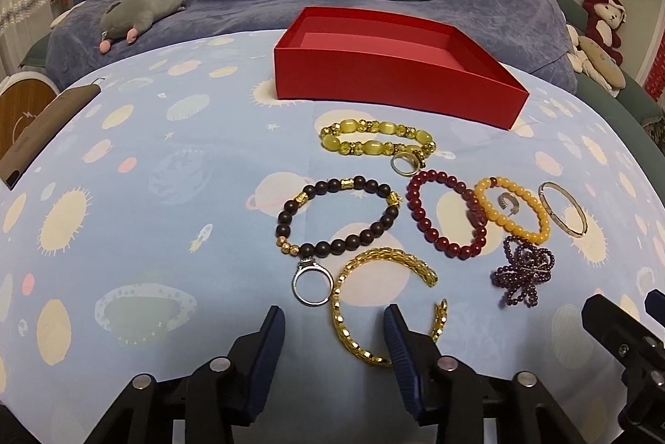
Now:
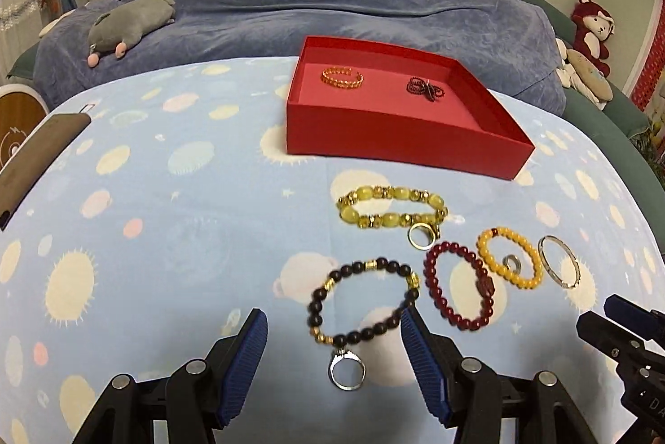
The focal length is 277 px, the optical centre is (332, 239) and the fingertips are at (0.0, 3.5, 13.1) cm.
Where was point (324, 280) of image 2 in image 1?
[296, 195]
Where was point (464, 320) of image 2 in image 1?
[451, 245]
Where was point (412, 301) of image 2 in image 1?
[390, 218]
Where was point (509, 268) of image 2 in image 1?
[505, 208]
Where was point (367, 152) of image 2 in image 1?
[356, 95]
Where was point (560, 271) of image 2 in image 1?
[564, 218]
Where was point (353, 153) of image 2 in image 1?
[341, 96]
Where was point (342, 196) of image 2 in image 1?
[325, 127]
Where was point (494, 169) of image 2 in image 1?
[488, 115]
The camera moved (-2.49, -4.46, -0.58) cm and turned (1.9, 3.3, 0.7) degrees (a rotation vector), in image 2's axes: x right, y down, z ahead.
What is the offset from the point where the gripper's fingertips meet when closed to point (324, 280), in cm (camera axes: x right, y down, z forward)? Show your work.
In image 1: (296, 195)
Lens distortion: small
Corrected for the turn = (296, 195) rotated by (-1.9, -3.3, -0.7) degrees = (279, 205)
Disparity in y = 205 - 280 = -75 px
Pixels from centre = 205 - 239 = -34 px
Depth = (focal length · move down - pixels from centre · move ahead) / disparity = (277 · (-4.46) - (-34) · (-0.58)) / (-75) = (-1235.42 - 19.72) / (-75) = -1255.14 / (-75) = 16.7 cm
Right of the camera = (x - centre x) · depth / focal length = (324 - 332) · 16.7 / 277 = -0.5 cm
Down from the camera = (y - centre y) · depth / focal length = (280 - 239) · 16.7 / 277 = 2.5 cm
Offset = (right, down, depth) - fingertips = (-0.5, 2.5, 16.7) - (0.0, 3.5, 13.1) = (-0.5, -1.0, 3.6) cm
Between the fingers? no
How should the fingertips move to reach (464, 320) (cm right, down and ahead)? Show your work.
In image 1: (451, 245)
Lens distortion: too large to triangulate
Estimated depth ≈ 15.7 cm
Right of the camera ≈ 8.4 cm
Down from the camera ≈ 5.2 cm
Offset = (right, down, depth) - fingertips = (8.4, 5.2, 15.7) - (0.0, 3.5, 13.1) = (8.4, 1.7, 2.6) cm
Between the fingers? no
